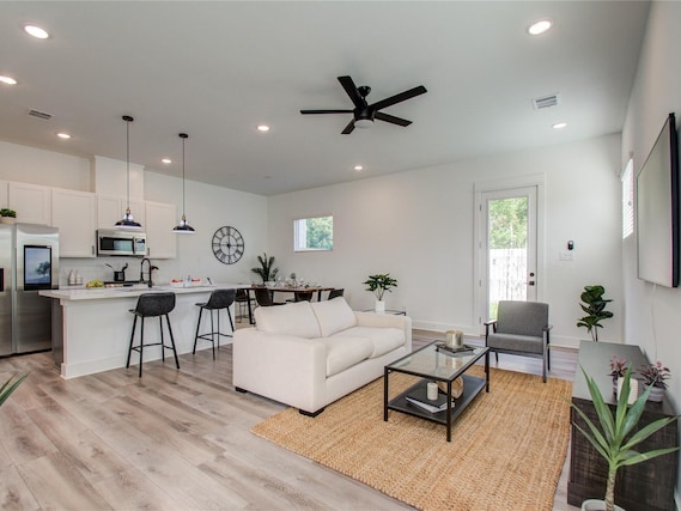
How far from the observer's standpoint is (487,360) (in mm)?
3428

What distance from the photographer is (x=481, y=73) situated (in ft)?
10.6

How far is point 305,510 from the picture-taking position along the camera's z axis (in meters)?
1.77

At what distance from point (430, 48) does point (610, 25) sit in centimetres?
124

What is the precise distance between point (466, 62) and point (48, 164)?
6017 millimetres

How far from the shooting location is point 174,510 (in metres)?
1.74

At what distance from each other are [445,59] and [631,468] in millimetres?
2979

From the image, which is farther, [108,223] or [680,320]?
[108,223]

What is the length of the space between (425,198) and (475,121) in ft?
7.11

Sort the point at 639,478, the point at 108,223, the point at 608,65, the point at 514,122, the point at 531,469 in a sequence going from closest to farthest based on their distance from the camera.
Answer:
the point at 639,478, the point at 531,469, the point at 608,65, the point at 514,122, the point at 108,223

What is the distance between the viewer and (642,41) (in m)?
2.80

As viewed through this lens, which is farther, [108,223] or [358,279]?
[358,279]

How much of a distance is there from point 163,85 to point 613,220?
5.69 metres

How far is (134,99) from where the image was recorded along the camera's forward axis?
358 centimetres

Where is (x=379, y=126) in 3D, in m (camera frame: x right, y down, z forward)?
(0.49, -1.63, 4.47)

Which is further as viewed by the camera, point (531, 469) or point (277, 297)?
point (277, 297)

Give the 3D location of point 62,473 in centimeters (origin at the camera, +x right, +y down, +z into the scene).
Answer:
(-165, 129, 201)

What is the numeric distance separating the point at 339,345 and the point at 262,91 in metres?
2.59

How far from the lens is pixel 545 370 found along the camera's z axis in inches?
143

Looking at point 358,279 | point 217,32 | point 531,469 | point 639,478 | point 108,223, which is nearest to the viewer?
point 639,478

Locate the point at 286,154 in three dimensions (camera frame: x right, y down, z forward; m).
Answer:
(-0.87, -1.60, 5.56)

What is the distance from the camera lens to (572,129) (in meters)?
4.69

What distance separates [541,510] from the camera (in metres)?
1.82
